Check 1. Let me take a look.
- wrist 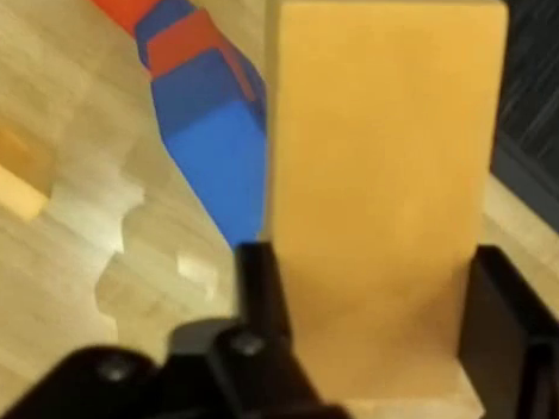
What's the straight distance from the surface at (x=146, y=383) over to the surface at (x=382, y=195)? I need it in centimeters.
7 cm

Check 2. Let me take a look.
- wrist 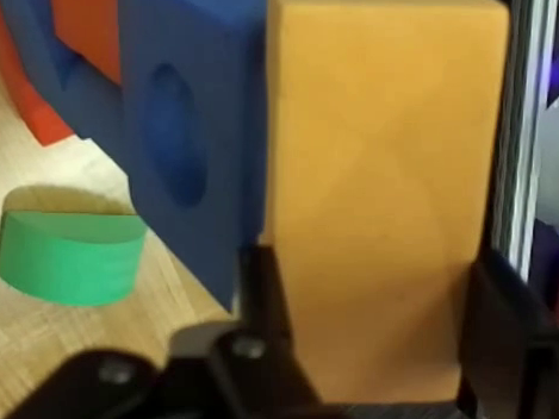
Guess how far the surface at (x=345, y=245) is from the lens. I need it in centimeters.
17 cm

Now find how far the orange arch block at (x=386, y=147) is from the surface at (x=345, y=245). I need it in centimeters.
2 cm

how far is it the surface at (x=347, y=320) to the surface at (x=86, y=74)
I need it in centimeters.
17 cm

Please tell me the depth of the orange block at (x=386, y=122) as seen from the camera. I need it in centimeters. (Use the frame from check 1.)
16 cm

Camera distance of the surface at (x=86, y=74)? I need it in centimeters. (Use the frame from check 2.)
31 cm

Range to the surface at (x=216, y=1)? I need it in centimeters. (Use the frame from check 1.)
59 cm

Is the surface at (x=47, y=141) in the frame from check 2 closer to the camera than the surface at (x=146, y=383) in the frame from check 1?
no

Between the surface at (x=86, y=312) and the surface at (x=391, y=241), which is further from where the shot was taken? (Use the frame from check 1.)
the surface at (x=86, y=312)

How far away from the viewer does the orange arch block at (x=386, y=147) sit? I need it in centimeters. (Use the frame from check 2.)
17 cm

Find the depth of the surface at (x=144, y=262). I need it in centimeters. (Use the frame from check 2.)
52 cm

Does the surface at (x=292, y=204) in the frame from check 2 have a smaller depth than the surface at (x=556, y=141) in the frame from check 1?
yes

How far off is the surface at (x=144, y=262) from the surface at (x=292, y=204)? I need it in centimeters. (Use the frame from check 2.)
37 cm

